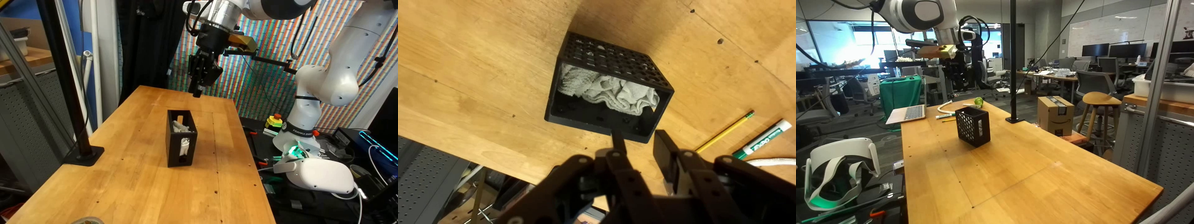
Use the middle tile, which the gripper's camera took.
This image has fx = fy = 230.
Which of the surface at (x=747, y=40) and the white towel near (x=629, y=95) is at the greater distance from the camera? The surface at (x=747, y=40) is the farther one.
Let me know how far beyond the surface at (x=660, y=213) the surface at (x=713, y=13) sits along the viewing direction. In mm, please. 265 millimetres behind.
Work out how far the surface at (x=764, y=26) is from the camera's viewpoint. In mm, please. Close to 352 millimetres.
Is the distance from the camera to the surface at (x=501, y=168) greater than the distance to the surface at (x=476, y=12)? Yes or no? Yes
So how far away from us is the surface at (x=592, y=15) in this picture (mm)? That's 335 millimetres.
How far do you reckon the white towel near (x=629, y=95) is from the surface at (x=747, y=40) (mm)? Estimated: 228 millimetres.
